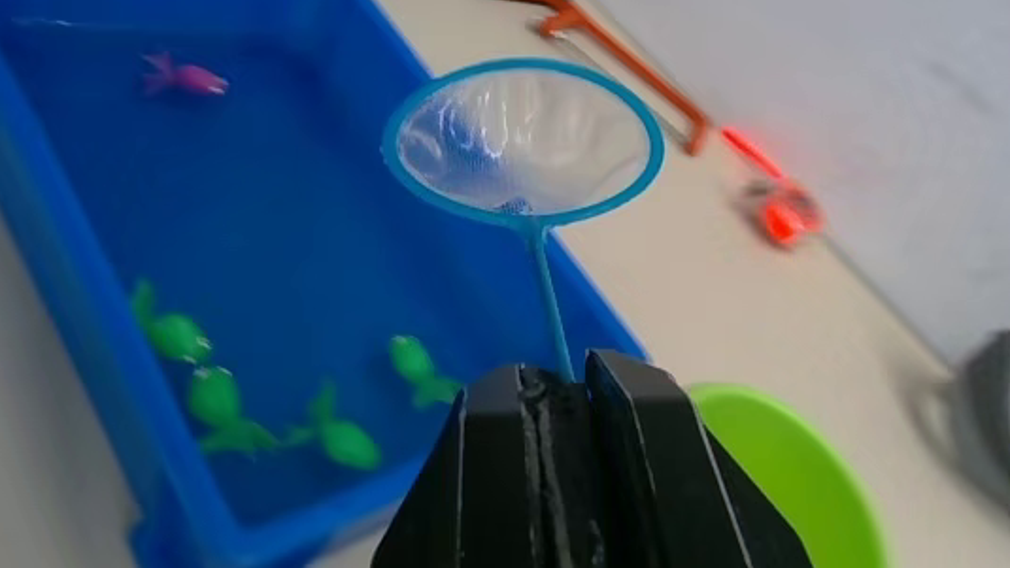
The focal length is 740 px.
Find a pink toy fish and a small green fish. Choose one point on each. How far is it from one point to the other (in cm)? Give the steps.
Pink toy fish: pixel (187, 78), depth: about 34.9 cm
Small green fish: pixel (174, 334), depth: about 27.5 cm
Offset in the image plane: about 12.7 cm
Depth offset = 34.9 - 27.5 = 7.4 cm
Distance = sqrt(offset in the image plane^2 + depth offset^2) = sqrt(12.7^2 + 7.4^2) = 14.7 cm
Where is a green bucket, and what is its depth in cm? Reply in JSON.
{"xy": [786, 457], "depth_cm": 34.4}
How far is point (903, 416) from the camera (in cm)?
57.0
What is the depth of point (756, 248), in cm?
61.4
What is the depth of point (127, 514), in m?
0.246
